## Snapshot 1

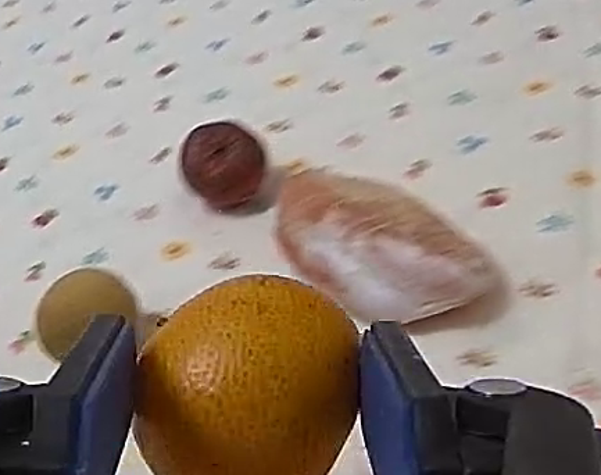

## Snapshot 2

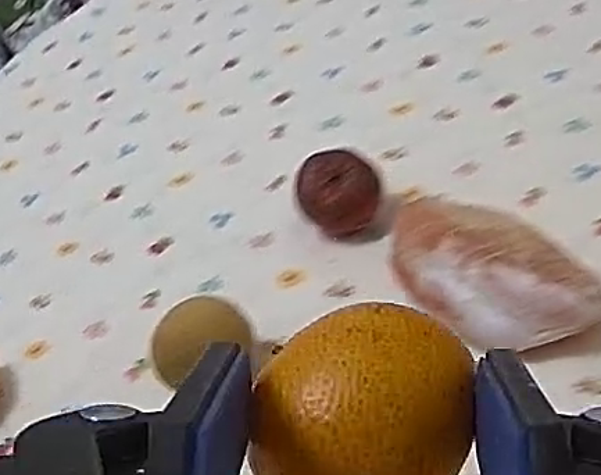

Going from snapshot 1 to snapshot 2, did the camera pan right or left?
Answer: Left
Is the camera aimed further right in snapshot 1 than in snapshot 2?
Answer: Yes
